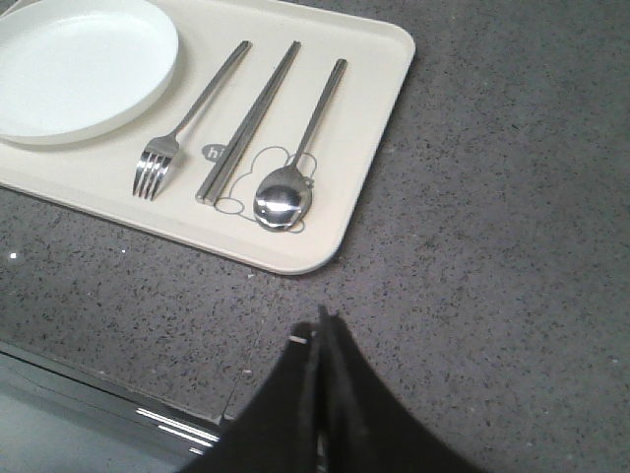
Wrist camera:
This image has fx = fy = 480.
Question: depth from camera for point (151, 332)
No need to be exact.
Answer: From the lens, point (151, 332) is about 295 millimetres away.

Question: How far is point (151, 332) to point (372, 453)? No need to be exact.
Answer: The actual distance between point (151, 332) and point (372, 453) is close to 256 millimetres.

Question: Checking: how far is point (485, 236) from my camera right now? No need to be exact.
Answer: The camera is separated from point (485, 236) by 327 millimetres.

